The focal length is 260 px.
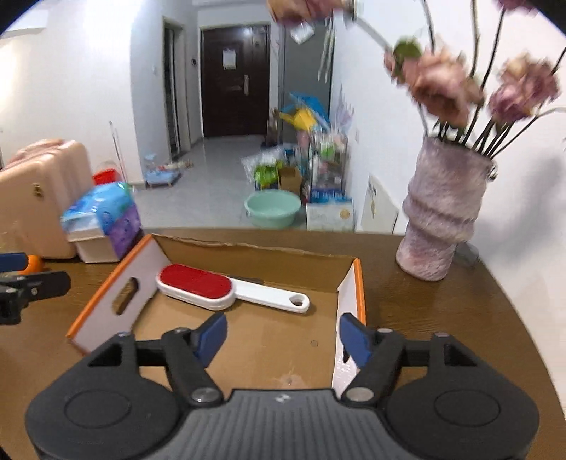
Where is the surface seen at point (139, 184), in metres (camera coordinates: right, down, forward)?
(-1.595, -0.780, 2.511)

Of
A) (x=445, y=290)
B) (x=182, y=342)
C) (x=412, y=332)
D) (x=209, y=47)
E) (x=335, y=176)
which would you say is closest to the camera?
(x=182, y=342)

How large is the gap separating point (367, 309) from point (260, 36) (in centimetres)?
466.0

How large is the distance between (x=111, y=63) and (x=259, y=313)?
287.7cm

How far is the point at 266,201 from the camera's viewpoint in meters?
2.02

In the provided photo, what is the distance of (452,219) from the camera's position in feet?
1.10

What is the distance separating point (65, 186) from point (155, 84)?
2932 mm

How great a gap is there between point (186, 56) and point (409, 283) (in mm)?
4329

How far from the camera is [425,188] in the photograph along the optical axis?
34.8 cm

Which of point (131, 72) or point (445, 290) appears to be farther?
point (131, 72)

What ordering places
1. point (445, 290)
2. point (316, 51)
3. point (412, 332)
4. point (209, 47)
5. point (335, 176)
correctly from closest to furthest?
point (412, 332) → point (445, 290) → point (335, 176) → point (316, 51) → point (209, 47)

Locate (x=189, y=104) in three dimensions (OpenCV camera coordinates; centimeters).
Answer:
(-150.7, -241.4, 351.0)

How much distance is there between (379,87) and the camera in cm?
111.3

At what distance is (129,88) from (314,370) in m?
2.81

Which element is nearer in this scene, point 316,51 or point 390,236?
point 390,236

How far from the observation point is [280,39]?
6.664 feet

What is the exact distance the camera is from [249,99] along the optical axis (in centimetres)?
389.9

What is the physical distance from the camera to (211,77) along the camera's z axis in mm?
3605

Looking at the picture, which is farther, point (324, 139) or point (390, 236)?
point (324, 139)

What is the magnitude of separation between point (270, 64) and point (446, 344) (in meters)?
4.72

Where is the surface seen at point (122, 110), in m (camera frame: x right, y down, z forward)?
(-1.616, -1.456, 1.967)

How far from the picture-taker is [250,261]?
391mm

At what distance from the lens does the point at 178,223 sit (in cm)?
204.9
